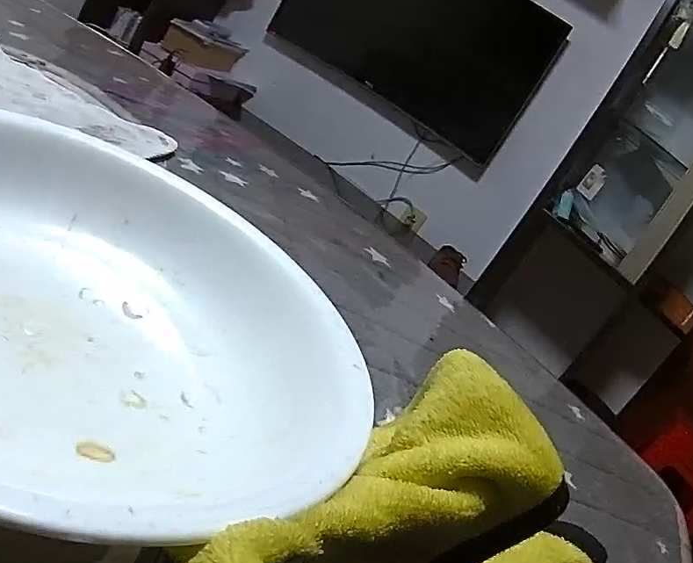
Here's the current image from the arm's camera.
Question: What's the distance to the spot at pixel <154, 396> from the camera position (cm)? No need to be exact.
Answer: Along the camera's viewing axis, the spot at pixel <154, 396> is 21cm out.

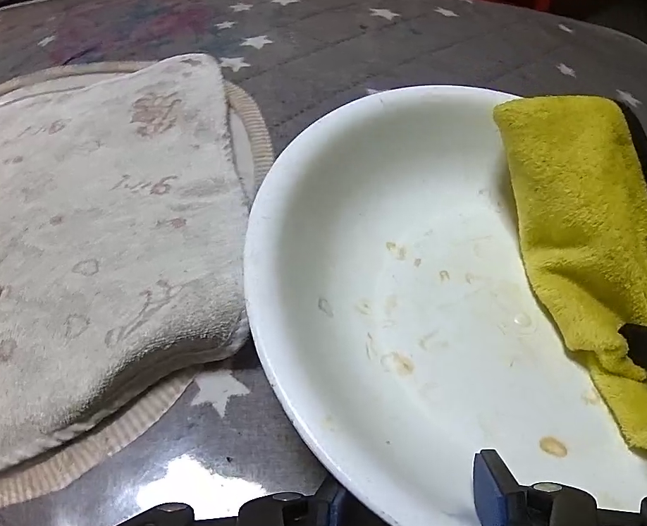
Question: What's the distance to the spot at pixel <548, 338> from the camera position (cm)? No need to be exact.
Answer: Along the camera's viewing axis, the spot at pixel <548, 338> is 21cm out.

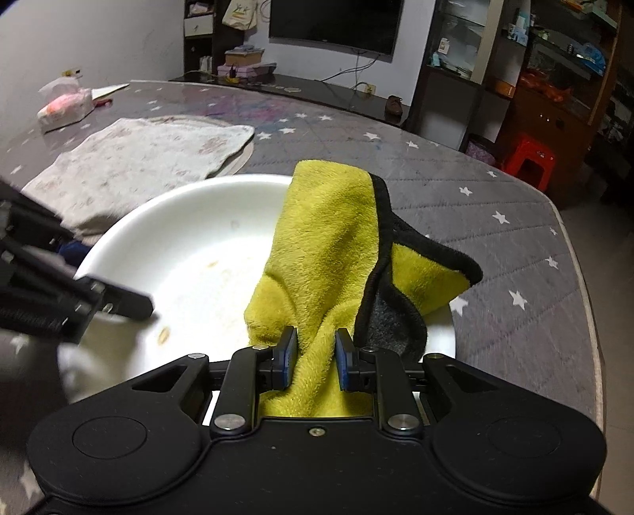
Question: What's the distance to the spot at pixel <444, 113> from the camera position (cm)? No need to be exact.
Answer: Along the camera's viewing axis, the spot at pixel <444, 113> is 177cm out.

